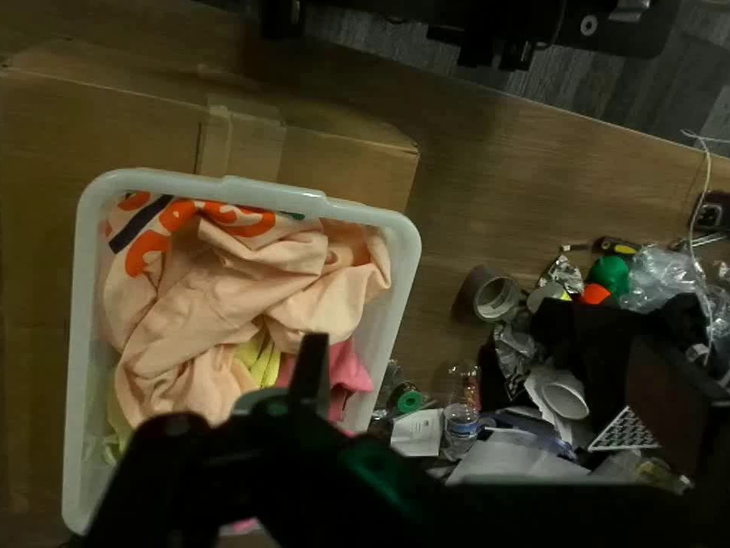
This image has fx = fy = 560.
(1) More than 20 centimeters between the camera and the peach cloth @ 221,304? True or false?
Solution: True.
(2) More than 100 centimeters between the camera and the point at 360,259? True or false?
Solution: False.
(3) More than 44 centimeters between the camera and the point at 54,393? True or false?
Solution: True.
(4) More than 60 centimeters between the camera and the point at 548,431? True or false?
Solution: True.
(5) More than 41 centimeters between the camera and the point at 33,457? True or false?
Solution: True.
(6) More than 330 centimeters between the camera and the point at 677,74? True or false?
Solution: False.
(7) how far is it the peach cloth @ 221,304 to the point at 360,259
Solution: 12.5 centimeters.
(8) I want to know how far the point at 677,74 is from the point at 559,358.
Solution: 122.6 centimeters.
